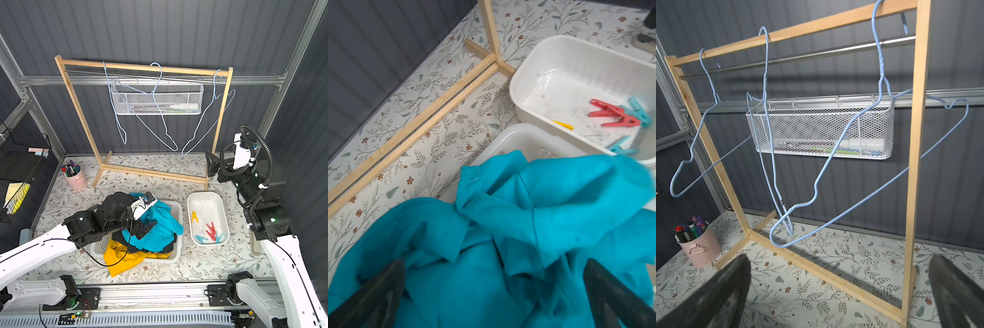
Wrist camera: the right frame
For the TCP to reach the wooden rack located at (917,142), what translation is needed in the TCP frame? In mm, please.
91 mm to the right / 6 mm up / 151 mm forward
